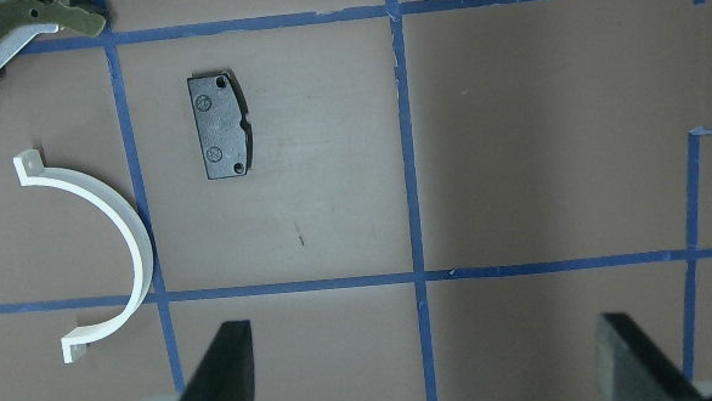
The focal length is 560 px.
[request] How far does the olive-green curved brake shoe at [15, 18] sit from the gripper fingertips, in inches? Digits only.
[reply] 17.3
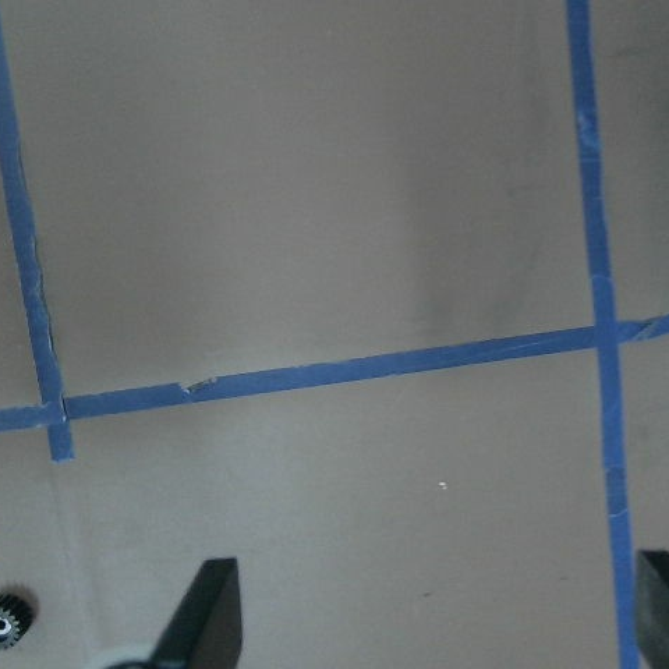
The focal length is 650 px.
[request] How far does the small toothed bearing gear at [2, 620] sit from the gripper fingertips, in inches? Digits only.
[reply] 11.1
